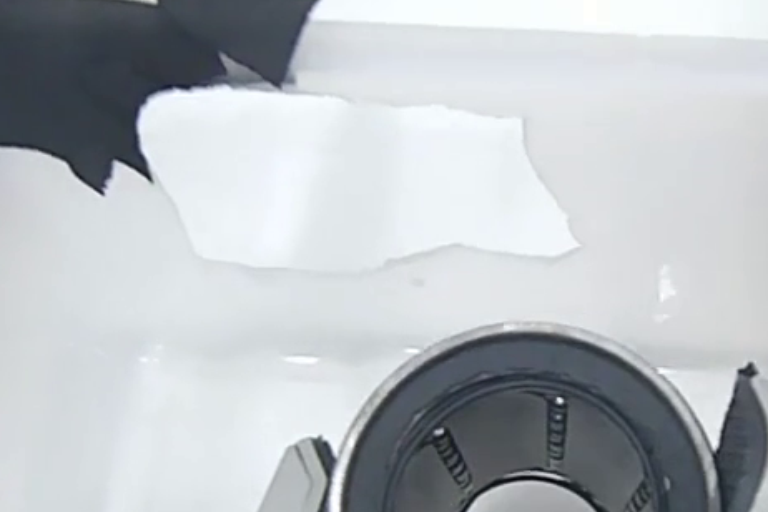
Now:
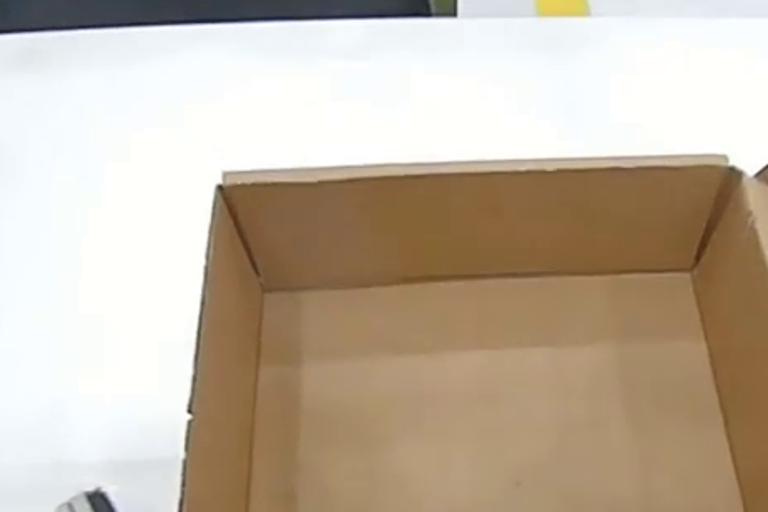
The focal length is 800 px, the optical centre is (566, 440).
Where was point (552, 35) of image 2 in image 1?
out of view
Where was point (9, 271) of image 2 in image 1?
out of view
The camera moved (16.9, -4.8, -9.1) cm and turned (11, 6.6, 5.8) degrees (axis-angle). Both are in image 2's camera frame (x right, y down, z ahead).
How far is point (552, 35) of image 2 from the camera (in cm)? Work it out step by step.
Same point in image 1: out of view, so can't triangulate
Depth ≈ 45.1 cm
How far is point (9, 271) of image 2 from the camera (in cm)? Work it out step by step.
Same point in image 1: out of view, so can't triangulate
Depth ≈ 36.0 cm
